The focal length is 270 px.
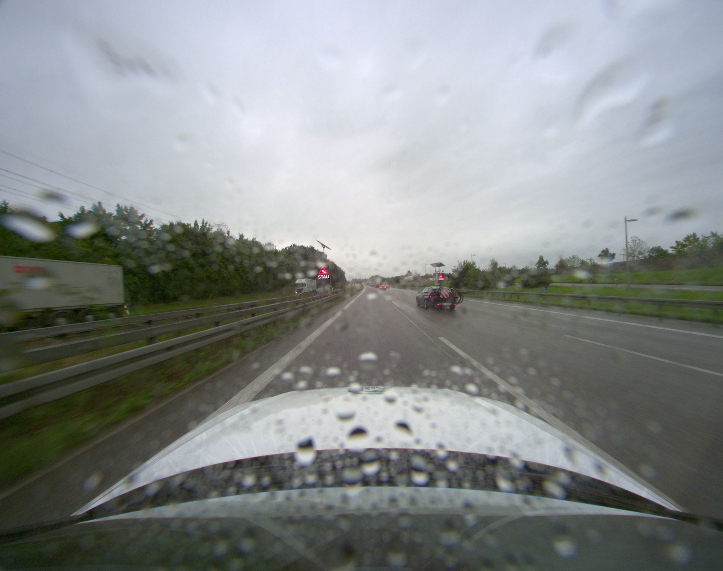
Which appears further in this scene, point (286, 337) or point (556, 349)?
point (286, 337)

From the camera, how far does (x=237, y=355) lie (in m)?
5.72

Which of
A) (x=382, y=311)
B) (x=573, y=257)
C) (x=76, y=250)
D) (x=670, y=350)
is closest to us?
(x=670, y=350)

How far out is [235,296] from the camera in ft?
180

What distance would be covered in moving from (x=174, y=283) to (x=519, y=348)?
1634 inches

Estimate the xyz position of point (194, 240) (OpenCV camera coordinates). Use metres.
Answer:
(-30.41, -7.60, 47.80)

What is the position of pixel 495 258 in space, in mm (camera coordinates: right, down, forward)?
(21416, -4247, 45038)

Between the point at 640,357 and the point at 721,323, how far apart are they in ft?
27.7

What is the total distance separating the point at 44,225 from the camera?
46511mm

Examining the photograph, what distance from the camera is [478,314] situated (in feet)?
45.0

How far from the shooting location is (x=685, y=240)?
62.9 meters

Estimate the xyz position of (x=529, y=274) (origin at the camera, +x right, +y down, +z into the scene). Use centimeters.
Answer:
(1974, -109, 3289)

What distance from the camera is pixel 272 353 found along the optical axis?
20.9 feet

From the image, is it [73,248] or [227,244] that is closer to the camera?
[73,248]

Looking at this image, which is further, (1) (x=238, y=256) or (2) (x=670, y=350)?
(1) (x=238, y=256)

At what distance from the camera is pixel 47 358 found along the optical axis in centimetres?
289

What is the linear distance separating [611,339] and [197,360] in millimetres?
10109

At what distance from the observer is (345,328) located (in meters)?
9.83

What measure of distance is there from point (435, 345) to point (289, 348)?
3.71 metres

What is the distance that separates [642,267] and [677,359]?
186 ft

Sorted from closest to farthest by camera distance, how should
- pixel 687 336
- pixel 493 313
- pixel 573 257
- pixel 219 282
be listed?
pixel 687 336, pixel 493 313, pixel 219 282, pixel 573 257

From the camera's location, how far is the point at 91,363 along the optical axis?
3.16 meters

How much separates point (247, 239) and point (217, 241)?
26254 millimetres
